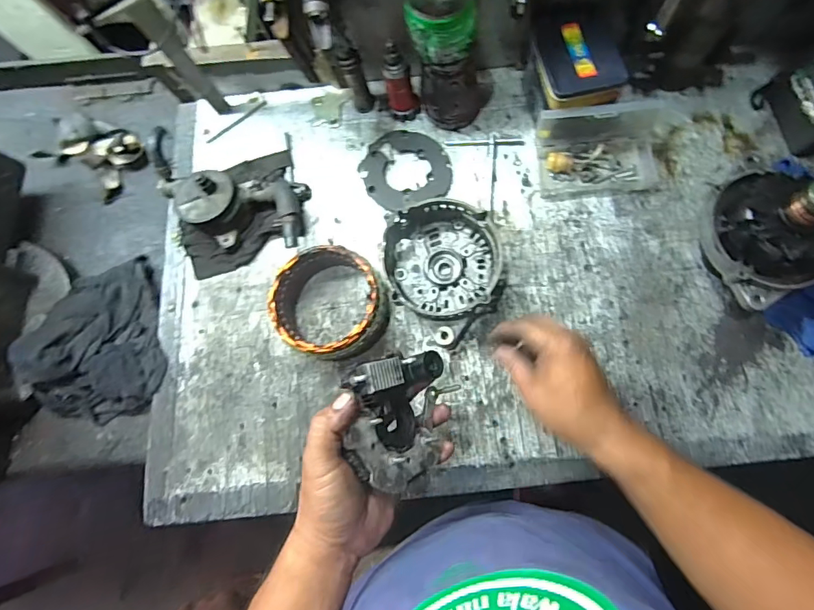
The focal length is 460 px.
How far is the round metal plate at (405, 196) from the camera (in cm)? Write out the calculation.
Endpoints: (358, 171), (452, 172)
Physical size: about 13.5 cm
Size in pixels = sqrt((452 - 358)^2 + (172 - 171)^2) = 94 px
Distance from the camera = focal length * physical size / size in pixels = 460 * 13.5 / 94 = 66.1 cm
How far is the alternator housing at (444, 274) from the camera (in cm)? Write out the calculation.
Endpoints: (445, 198), (445, 350)
Physical size: about 19.1 cm
Size in pixels = 350 - 198 = 152 px
Distance from the camera = focal length * physical size / size in pixels = 460 * 19.1 / 152 = 57.8 cm
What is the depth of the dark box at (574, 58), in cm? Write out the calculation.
Endpoints: (571, 8), (571, 107)
Physical size: about 12.5 cm
Size in pixels = 107 - 8 = 99 px
Distance from the camera = focal length * physical size / size in pixels = 460 * 12.5 / 99 = 58.1 cm
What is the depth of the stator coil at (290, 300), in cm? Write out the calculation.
Endpoints: (267, 303), (389, 303)
Physical size: about 15.2 cm
Size in pixels = 389 - 267 = 122 px
Distance from the camera = focal length * physical size / size in pixels = 460 * 15.2 / 122 = 57.3 cm
